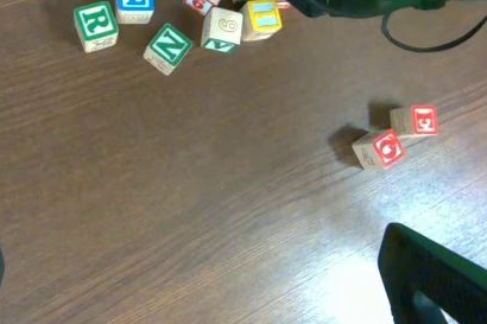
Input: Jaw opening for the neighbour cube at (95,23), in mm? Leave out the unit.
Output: 33
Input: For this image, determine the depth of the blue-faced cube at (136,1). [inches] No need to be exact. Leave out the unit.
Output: 13
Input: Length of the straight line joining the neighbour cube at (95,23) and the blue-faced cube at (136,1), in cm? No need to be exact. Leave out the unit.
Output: 4
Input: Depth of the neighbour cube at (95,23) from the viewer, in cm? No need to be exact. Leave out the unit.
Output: 32
